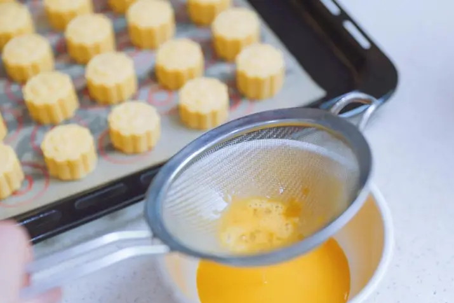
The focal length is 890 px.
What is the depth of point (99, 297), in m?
0.561
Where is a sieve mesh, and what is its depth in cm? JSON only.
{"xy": [261, 174], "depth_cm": 55.9}
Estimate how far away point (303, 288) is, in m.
0.523
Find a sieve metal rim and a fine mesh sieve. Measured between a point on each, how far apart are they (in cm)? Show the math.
Sieve metal rim: pixel (235, 132), depth ≈ 53.3 cm
Fine mesh sieve: pixel (240, 171), depth ≈ 55.4 cm
Gap in the image plane ≈ 2.3 cm
Depth gap = 55.4 − 53.3 = 2.1 cm
Distance = √(gap in the image plane² + depth gap²) = √(2.3² + 2.1²) = 3.1 cm
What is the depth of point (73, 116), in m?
0.682
